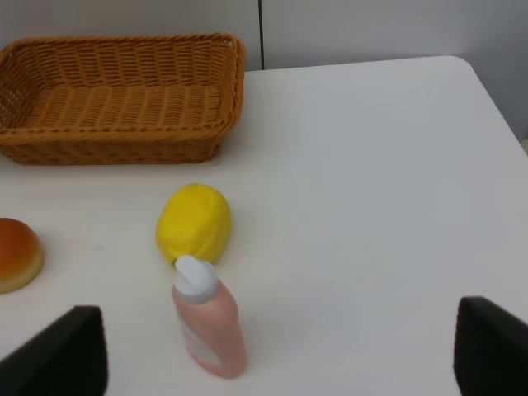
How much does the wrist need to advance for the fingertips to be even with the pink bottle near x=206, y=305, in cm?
18.0 centimeters

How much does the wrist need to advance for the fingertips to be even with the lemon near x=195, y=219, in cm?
30.1 centimeters

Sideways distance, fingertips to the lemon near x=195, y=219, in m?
0.055 meters left

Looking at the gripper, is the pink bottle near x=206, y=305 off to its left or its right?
Left

